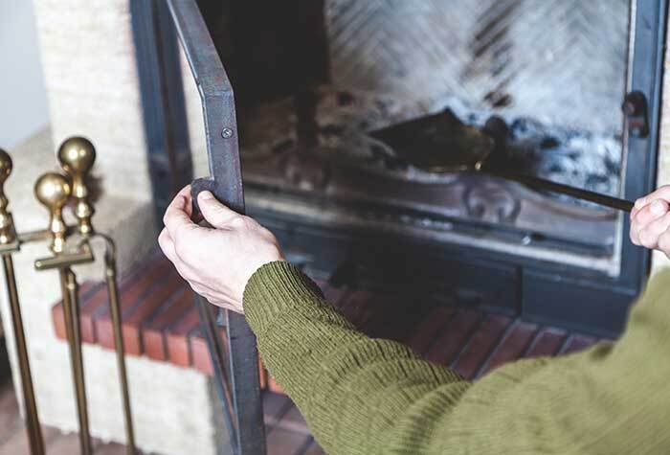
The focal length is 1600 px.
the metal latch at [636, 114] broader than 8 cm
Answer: Nope.
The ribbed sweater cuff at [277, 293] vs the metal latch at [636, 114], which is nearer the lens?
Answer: ribbed sweater cuff
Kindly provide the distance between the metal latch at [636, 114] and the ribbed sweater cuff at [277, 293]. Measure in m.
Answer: 0.788
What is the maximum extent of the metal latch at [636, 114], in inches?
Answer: 2.6
